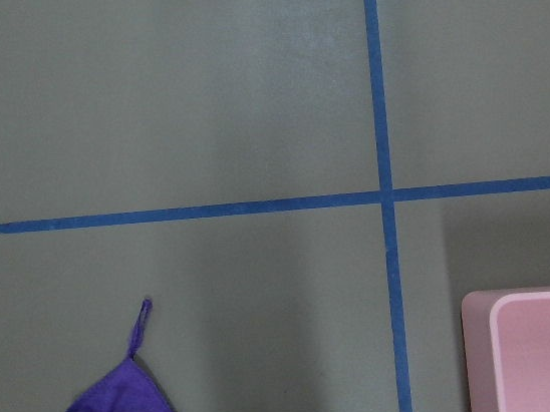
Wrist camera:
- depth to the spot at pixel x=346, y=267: 14.7 inches
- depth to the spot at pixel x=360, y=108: 15.1 inches
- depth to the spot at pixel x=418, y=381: 14.1 inches
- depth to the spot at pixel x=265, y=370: 14.8 inches
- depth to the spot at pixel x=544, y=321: 13.7 inches
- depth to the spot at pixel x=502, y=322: 13.8 inches
